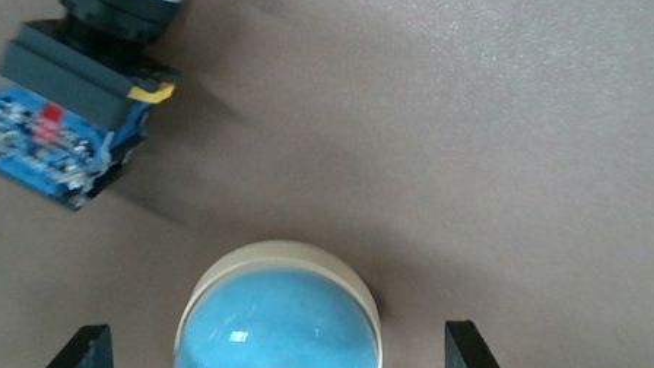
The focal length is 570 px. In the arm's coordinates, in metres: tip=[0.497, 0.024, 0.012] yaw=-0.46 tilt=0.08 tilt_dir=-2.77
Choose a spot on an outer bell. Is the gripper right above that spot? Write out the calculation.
Outer bell: at (279, 361)
Going straight down, the gripper lands at: (278, 333)
Gap right in the picture ≈ 0.003 m
Gap up in the picture ≈ 0.004 m
Picture right, in the arm's axes = (cos(yaw), sin(yaw)) = (cos(-0.46), sin(-0.46)) = (0.896, -0.444)
Picture up, in the arm's axes = (-sin(yaw), cos(yaw)) = (0.444, 0.896)
Move = gap right × picture right + gap up × picture up = 0.003 × (0.896, -0.444) + 0.004 × (0.444, 0.896) = (0.004, 0.002) m
Target = tip + move = (0.497, 0.024) + (0.004, 0.002) = (0.501, 0.026) m
Distance to move = √(0.004² + 0.002²) = 0.004 m
Lined up (within 0.02 m)? 0.004 < 0.02, so yes
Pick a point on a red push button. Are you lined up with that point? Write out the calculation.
Red push button: at (102, 67)
Going straight down, the gripper lands at: (278, 333)
Gap right in the picture ≈ -0.039 m
Gap up in the picture ≈ 0.079 m
Picture right, in the arm's axes = (cos(yaw), sin(yaw)) = (cos(-0.46), sin(-0.46)) = (0.896, -0.444)
Picture up, in the arm's axes = (-sin(yaw), cos(yaw)) = (0.444, 0.896)
Move = gap right × picture right + gap up × picture up = -0.039 × (0.896, -0.444) + 0.079 × (0.444, 0.896) = (0.000, 0.088) m
Target = tip + move = (0.497, 0.024) + (0.000, 0.088) = (0.497, 0.112) m
Distance to move = √(0.000² + 0.088²) = 0.088 m
Lined up (within 0.02 m)? 0.088 ≥ 0.02, so no
